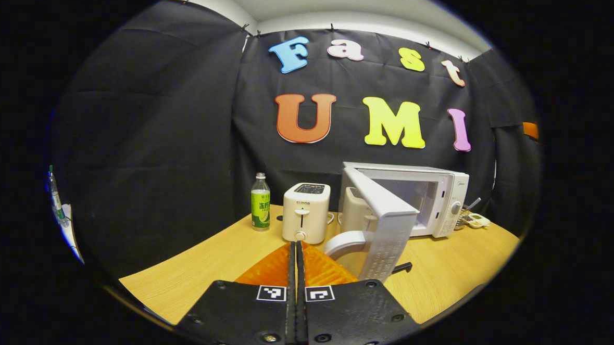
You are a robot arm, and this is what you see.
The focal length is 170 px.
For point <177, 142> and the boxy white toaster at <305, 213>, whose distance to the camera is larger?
point <177, 142>
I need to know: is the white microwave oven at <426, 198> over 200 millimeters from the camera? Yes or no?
yes
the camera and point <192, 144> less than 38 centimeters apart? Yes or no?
no
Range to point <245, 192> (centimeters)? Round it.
about 85 centimeters
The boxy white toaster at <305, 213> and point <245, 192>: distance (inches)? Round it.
about 22 inches
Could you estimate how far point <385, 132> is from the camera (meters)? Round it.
about 0.75 meters
